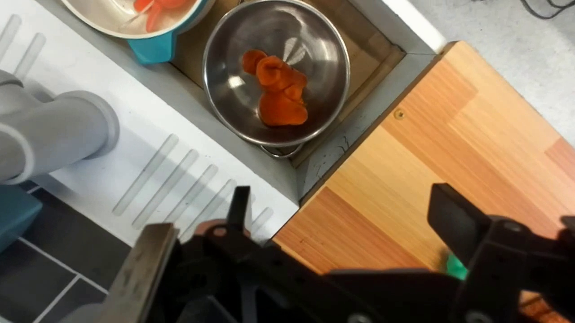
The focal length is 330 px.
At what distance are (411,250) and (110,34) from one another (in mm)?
282

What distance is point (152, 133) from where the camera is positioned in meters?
0.244

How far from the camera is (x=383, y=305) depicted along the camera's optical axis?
80mm

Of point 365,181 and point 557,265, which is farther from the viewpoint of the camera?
point 365,181

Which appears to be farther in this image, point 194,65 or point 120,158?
point 194,65

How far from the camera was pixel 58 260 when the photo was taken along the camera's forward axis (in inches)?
8.67

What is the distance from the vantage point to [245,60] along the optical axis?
0.296 m

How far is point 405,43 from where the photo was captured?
0.273 m

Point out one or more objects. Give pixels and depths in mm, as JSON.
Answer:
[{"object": "velvety orange-red plush toy", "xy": [281, 100], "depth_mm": 292}]

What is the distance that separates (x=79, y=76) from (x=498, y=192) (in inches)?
12.51

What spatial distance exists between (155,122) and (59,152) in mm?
64

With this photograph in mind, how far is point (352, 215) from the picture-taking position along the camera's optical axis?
0.838 ft

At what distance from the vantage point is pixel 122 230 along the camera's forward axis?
26.2 centimetres

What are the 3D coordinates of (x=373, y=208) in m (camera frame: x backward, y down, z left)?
(-0.253, 0.036, -0.067)

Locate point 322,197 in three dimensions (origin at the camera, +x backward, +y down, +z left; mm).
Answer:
(-252, 28, -27)

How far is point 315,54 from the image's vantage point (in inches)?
11.73

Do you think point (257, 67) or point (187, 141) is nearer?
point (187, 141)

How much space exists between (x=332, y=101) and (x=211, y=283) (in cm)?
20.6
